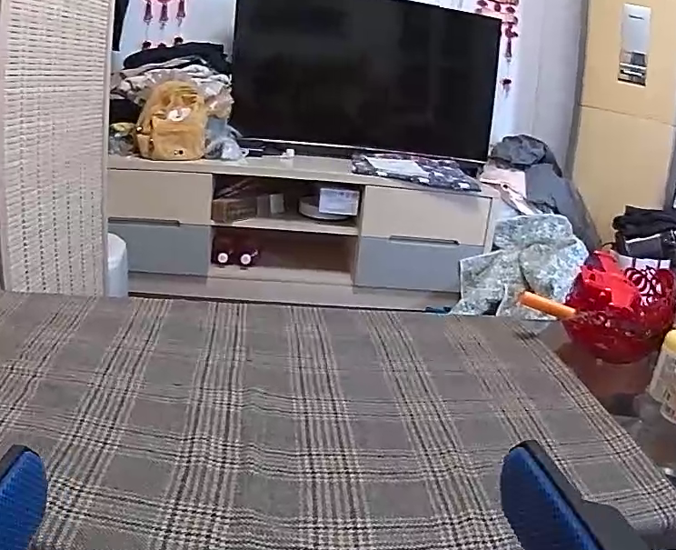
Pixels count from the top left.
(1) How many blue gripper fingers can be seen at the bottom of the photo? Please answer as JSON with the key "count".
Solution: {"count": 2}
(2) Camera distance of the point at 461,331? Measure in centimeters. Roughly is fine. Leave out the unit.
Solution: 88
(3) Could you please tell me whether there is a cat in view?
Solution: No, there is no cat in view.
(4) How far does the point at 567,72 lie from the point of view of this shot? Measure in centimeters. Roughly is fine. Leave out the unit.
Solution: 234
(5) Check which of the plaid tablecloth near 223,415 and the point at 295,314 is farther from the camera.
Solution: point at 295,314
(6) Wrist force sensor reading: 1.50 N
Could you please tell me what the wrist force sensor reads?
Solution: 1.50 N
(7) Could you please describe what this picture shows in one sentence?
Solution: A cluttered living room is seen across a table covered in grey plaid cloth, with a large dark television on a low cabinet, a yellow backpack, piles of clothes and fabric, and a red openwork bowl at the right.
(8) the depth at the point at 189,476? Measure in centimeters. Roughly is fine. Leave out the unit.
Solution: 48
